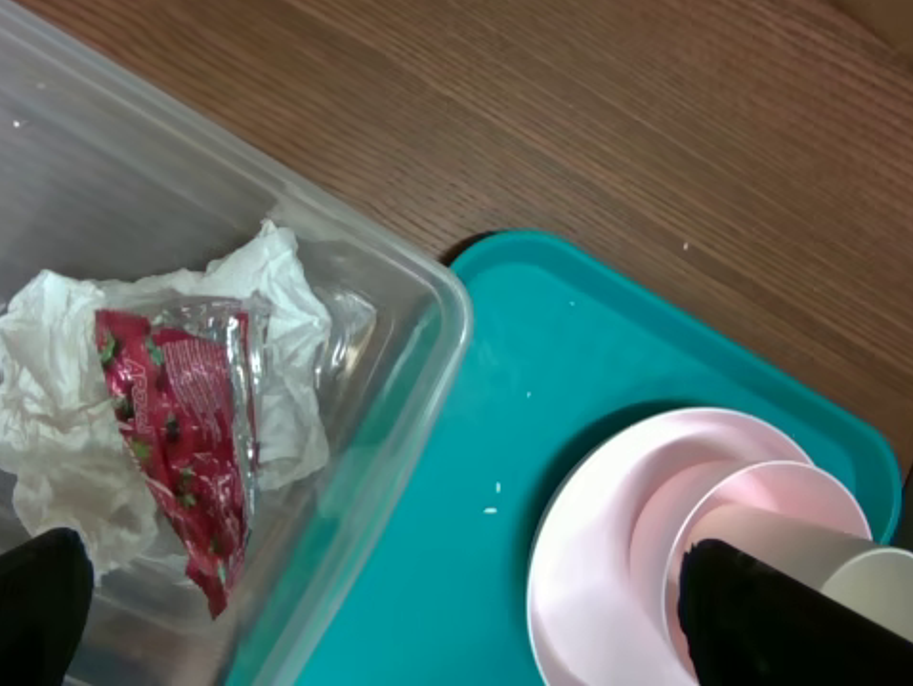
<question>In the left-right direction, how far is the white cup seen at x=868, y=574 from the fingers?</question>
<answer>Right by 199 millimetres</answer>
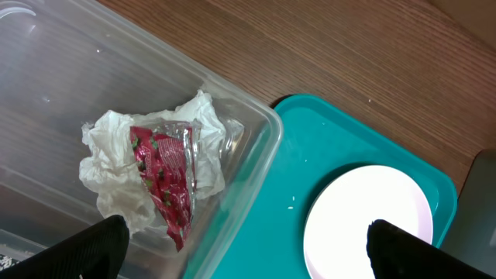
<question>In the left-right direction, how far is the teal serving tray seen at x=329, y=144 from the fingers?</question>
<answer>Right by 106 millimetres</answer>
